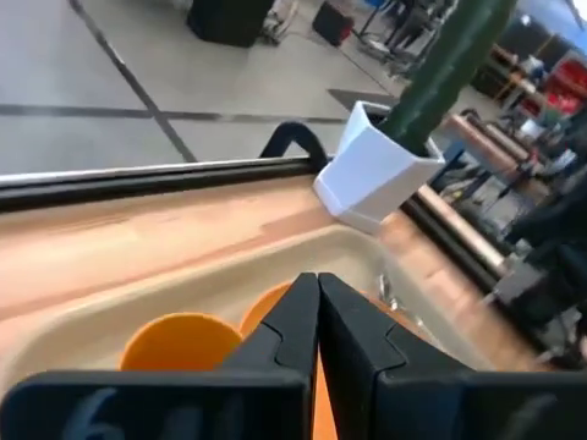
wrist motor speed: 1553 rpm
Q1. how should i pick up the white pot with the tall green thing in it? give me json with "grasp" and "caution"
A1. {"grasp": "grip the sides of the white pot", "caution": "lift slowly and keep it upright, since the tall green part could make it tip"}

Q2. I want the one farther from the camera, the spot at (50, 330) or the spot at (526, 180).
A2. the spot at (526, 180)

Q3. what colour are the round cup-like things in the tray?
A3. they're orange.

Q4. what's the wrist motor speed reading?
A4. 1553 rpm

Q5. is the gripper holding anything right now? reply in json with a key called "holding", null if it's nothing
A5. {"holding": null}

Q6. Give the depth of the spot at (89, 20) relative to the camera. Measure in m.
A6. 2.53 m

